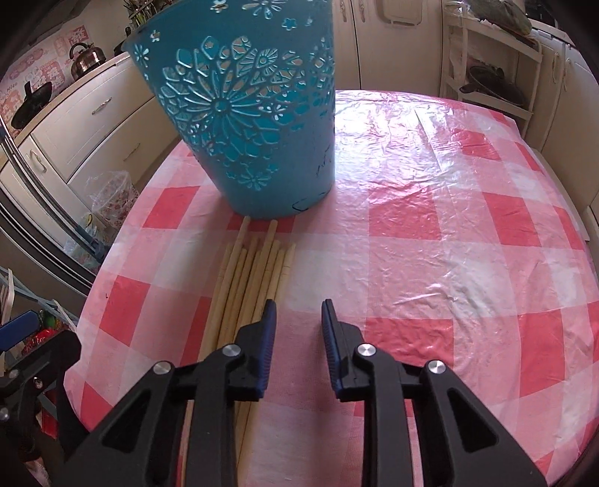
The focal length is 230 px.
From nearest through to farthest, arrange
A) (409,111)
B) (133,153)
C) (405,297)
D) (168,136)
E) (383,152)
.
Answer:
(405,297) < (383,152) < (409,111) < (133,153) < (168,136)

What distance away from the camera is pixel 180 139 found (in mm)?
1233

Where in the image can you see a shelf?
(503, 105)

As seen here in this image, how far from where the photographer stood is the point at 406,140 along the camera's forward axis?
0.203m

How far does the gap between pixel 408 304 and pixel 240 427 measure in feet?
0.393

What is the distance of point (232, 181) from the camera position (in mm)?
140

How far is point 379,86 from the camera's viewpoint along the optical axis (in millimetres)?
784

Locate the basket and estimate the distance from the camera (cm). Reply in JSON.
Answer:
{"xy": [247, 112], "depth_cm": 9.5}

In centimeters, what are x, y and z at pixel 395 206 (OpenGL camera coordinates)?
(7.3, 3.4, -16.2)

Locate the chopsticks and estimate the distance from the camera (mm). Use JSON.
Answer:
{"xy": [251, 285], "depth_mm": 147}

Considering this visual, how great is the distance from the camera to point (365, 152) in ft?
0.661

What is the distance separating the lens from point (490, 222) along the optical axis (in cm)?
13.7

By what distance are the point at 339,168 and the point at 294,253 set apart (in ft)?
0.305

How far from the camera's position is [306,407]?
101 millimetres

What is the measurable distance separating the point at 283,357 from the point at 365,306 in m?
0.056

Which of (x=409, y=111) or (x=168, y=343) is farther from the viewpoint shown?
(x=409, y=111)

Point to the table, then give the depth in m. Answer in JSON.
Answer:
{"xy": [449, 225], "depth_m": 0.144}

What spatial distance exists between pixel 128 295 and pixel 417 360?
221mm

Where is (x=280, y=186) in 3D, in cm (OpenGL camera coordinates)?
(-1.2, 4.2, -14.5)

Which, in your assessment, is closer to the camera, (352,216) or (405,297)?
(405,297)

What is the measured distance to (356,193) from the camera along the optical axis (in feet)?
0.575
